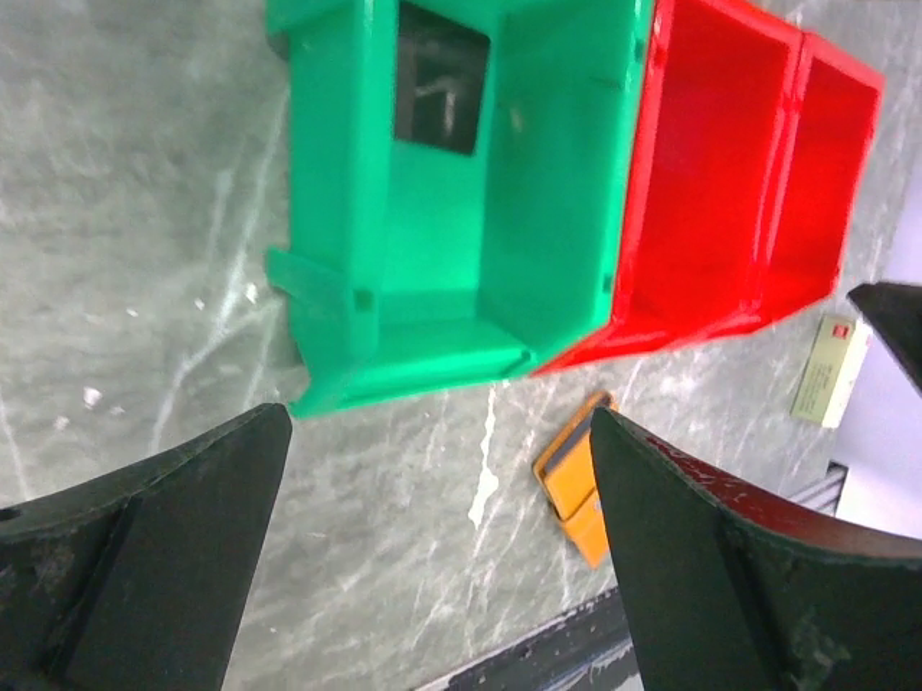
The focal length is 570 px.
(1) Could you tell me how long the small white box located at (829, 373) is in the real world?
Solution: ~0.114 m
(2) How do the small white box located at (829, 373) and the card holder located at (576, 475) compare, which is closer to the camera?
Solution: The card holder
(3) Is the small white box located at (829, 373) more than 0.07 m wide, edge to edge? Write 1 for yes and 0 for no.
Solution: 0
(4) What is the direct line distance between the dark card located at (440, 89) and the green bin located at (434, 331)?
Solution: ~0.107 m
